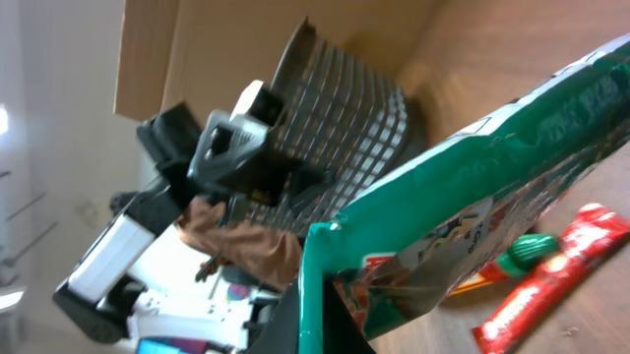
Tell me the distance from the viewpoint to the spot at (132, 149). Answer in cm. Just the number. 258.3
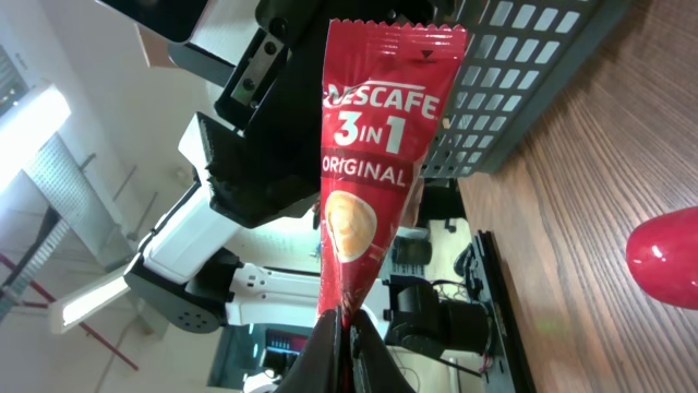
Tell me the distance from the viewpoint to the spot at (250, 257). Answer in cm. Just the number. 383.7
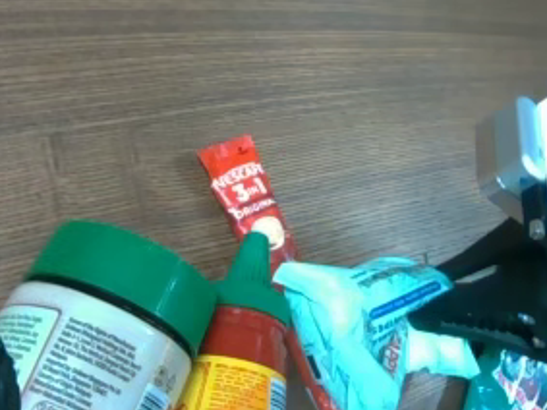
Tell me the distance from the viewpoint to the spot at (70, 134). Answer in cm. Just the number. 28.1
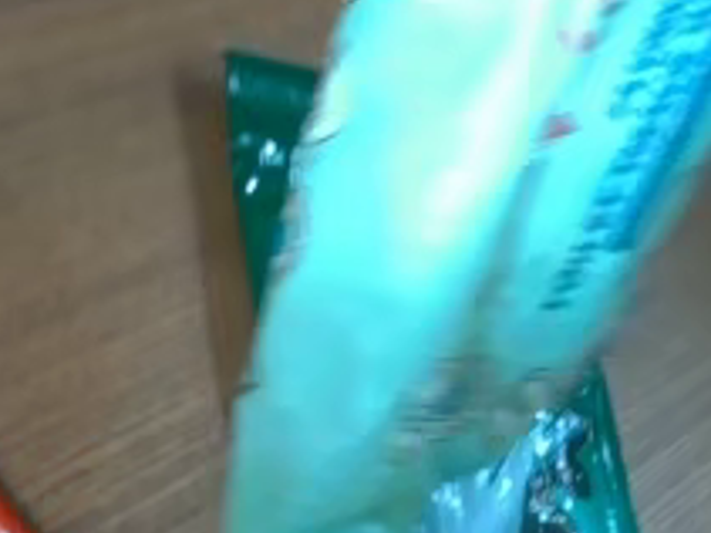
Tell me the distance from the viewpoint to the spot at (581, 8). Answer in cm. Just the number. 13.9
